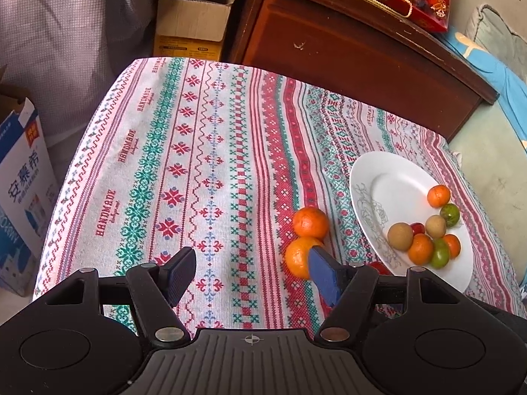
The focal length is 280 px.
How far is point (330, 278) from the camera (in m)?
0.108
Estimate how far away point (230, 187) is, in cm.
24.3
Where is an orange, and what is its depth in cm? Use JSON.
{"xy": [299, 256], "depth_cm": 19.9}
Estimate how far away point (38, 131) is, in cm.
35.6
